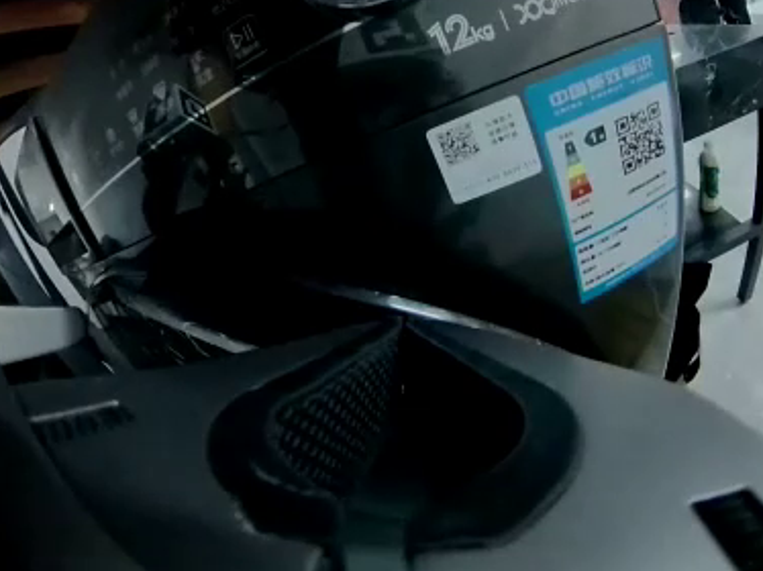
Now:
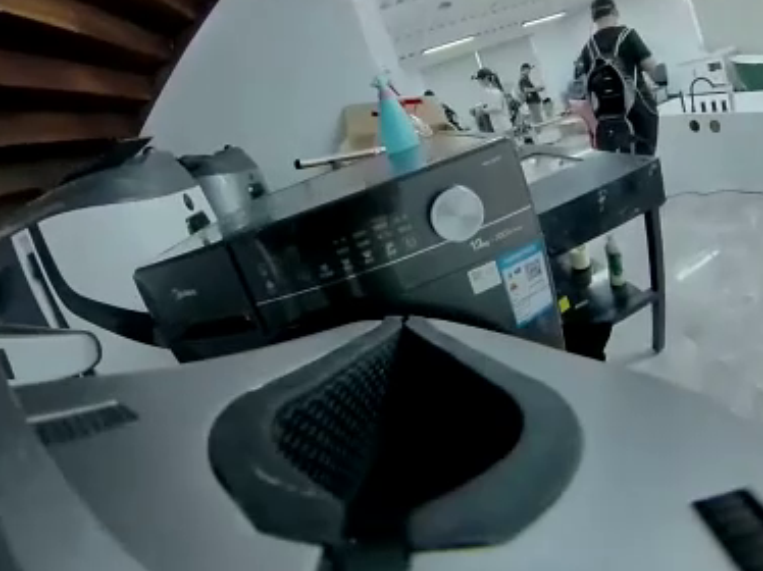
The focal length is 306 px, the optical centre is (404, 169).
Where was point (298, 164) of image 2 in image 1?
hidden
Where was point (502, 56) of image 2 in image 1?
out of view
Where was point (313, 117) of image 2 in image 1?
hidden
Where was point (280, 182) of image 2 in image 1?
hidden
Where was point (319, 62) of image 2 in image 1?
out of view
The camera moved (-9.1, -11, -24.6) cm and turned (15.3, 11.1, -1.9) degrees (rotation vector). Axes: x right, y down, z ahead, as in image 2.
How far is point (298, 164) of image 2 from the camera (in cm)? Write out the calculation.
In image 1: hidden, so can't triangulate
Estimated depth ≈ 99.0 cm
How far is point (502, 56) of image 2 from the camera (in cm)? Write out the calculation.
In image 1: out of view, so can't triangulate
Estimated depth ≈ 615.6 cm
